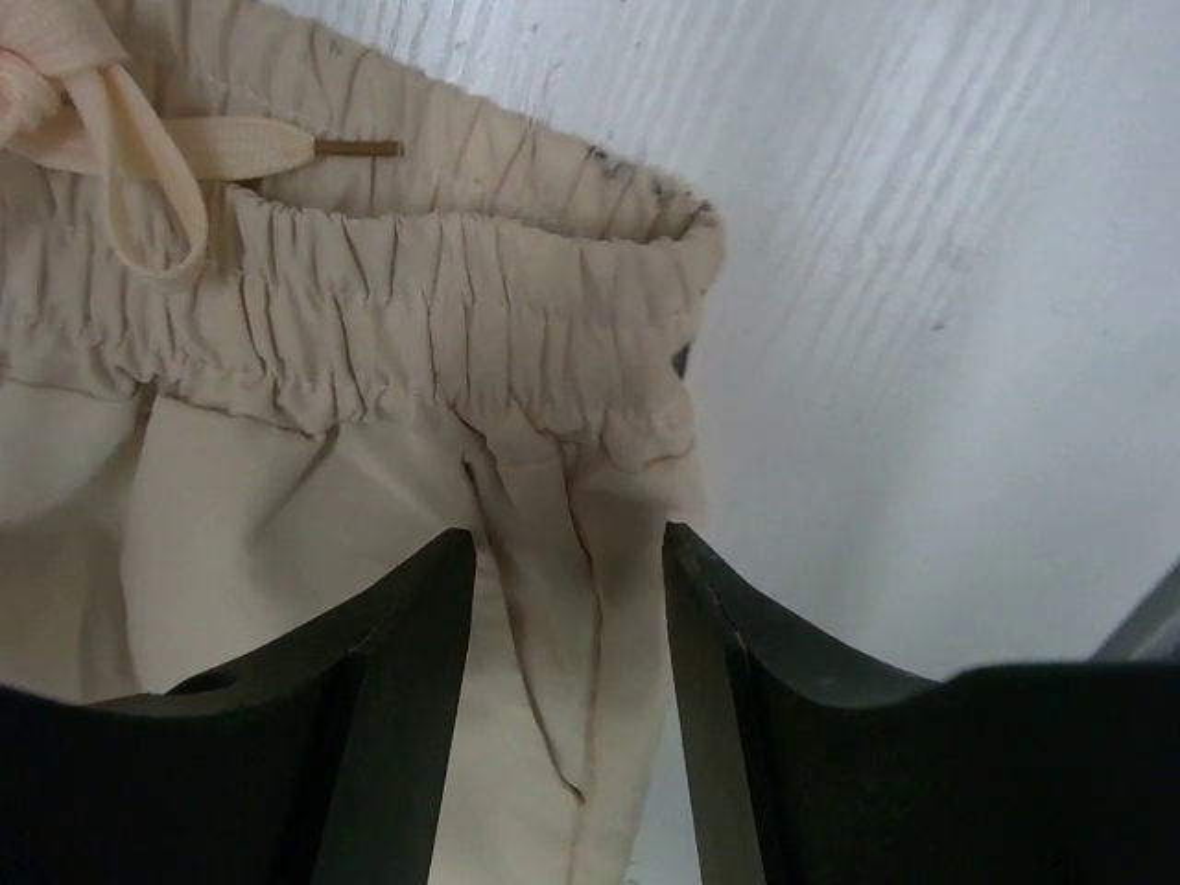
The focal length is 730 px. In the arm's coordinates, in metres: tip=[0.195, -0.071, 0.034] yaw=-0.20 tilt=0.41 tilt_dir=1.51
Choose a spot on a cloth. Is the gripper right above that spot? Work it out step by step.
Cloth: at (419, 342)
Going straight down, the gripper lands at: (569, 531)
Error right in the picture ≈ -0.026 m
Error up in the picture ≈ 0.043 m
Picture right, in the arm's axes = (cos(yaw), sin(yaw)) = (cos(-0.20), sin(-0.20)) = (0.980, -0.199)
Picture up, in the arm's axes = (-sin(yaw), cos(yaw)) = (0.199, 0.980)
Move = error right · picture right + error up · picture up = -0.026 · (0.980, -0.199) + 0.043 · (0.199, 0.980) = (-0.017, 0.047) m
Target = tip + move = (0.195, -0.071) + (-0.017, 0.047) = (0.178, -0.024) m
Length of the move = √((-0.017)² + 0.047²) = 0.050 m
Lined up (within 0.02 m)? 0.050 ≥ 0.02, so no
